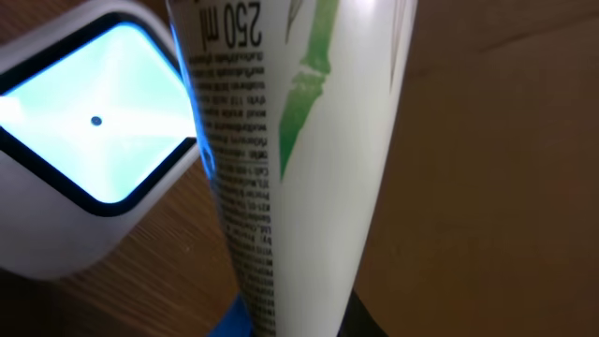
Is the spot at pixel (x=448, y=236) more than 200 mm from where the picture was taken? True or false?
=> True.
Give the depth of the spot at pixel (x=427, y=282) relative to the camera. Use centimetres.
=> About 38.4 cm.
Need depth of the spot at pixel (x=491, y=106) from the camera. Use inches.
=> About 8.7 in.
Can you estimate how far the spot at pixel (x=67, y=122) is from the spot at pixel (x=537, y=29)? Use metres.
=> About 0.260 m.
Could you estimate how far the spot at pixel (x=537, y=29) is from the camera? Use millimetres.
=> About 182 mm.
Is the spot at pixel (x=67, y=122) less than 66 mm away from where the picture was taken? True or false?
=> False.
